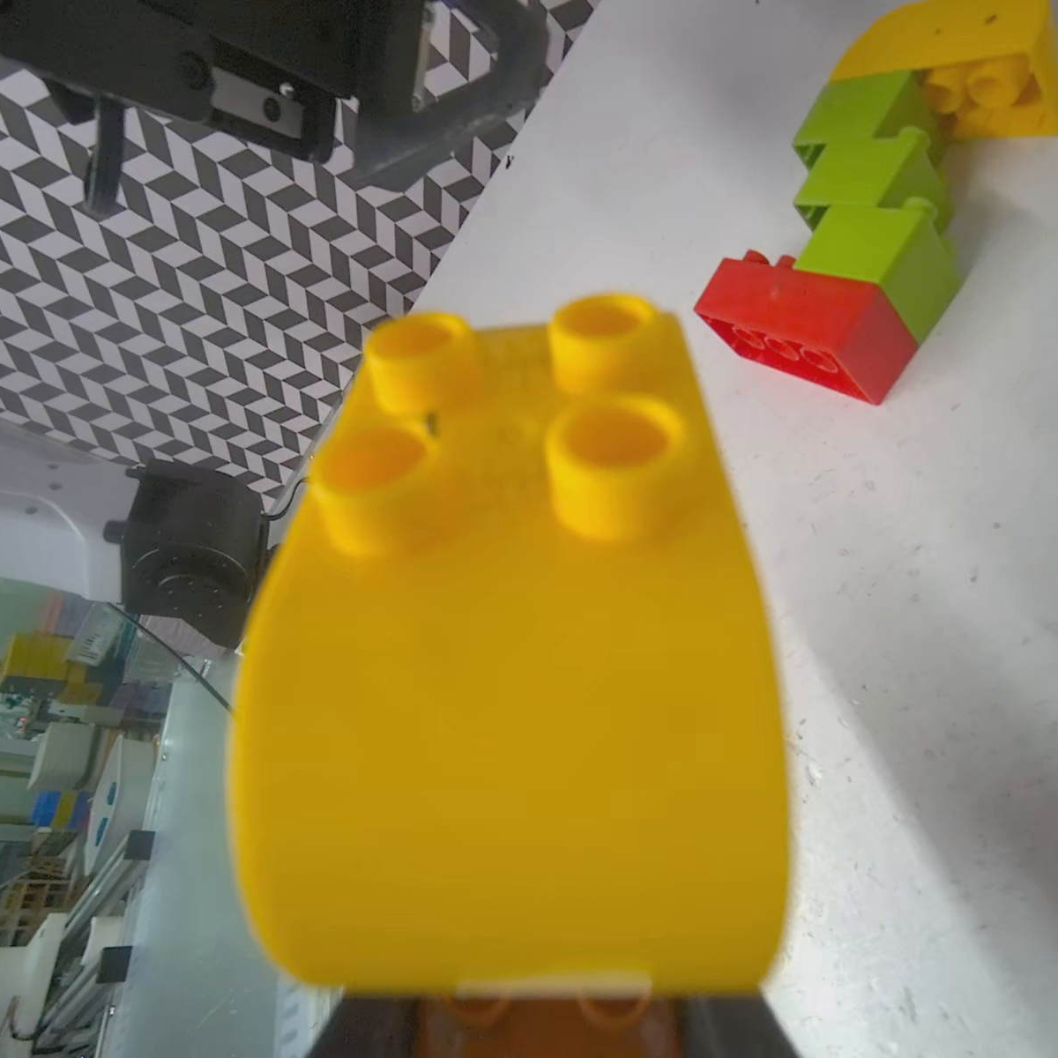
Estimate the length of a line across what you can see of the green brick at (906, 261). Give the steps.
Actual span ≈ 4.1 cm
Edge pixels: (826, 213), (956, 292)
Span in pixels = √((956 − 826)² + (292 − 213)²) = 152 px
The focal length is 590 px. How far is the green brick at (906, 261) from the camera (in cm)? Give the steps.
Distance from the camera = focal length × actual span / span in pixels = 590 × 4.1 / 152 = 15.9 cm
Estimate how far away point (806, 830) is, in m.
0.15
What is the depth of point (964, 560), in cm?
14.5
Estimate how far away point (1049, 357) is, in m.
0.15
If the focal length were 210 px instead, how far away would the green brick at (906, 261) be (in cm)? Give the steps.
Distance from the camera = focal length × actual span / span in pixels = 210 × 4.1 / 152 = 5.7 cm
